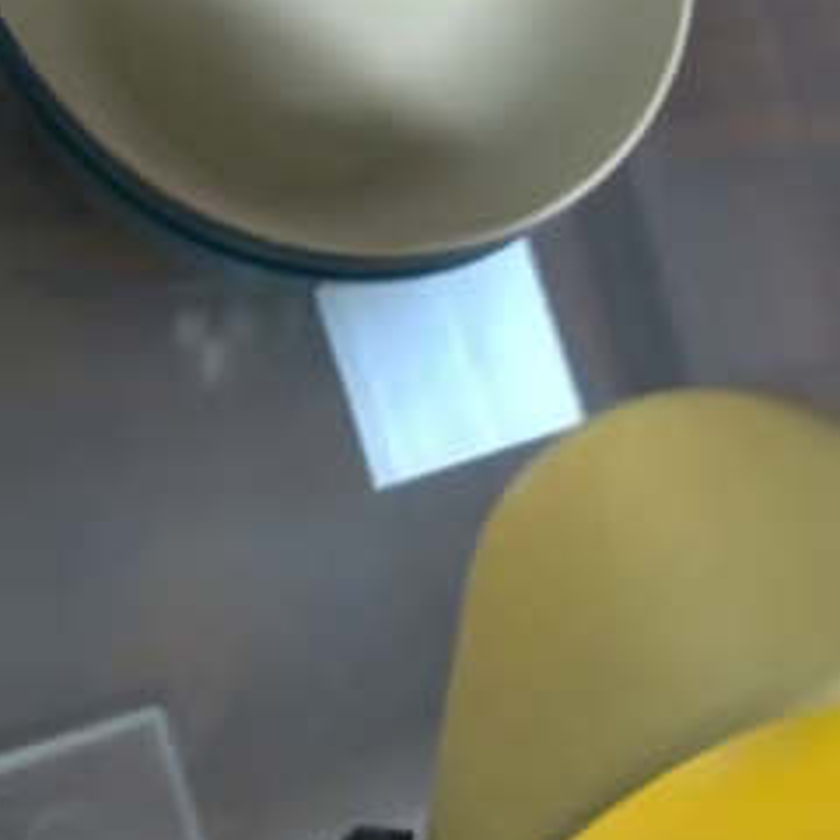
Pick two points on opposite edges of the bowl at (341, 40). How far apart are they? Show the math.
Physical span ≈ 15.1 cm
Edges: (8, 63), (677, 63)
Span in pixels = 677 - 8 = 669 px
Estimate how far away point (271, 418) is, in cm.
32.4
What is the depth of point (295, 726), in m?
0.319
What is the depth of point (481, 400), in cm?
34.5
